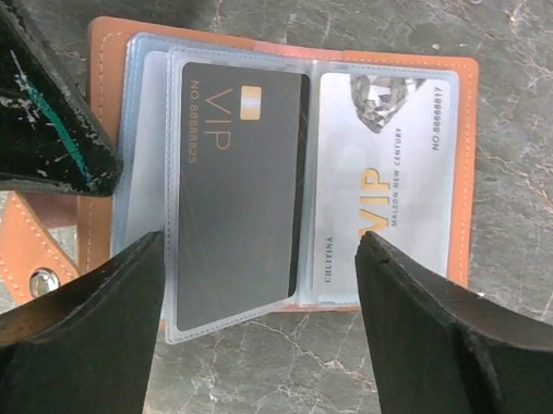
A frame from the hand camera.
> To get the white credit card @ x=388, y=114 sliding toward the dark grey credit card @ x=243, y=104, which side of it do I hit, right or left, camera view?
right
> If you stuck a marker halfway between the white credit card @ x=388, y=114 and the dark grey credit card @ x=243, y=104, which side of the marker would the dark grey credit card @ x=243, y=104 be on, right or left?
left
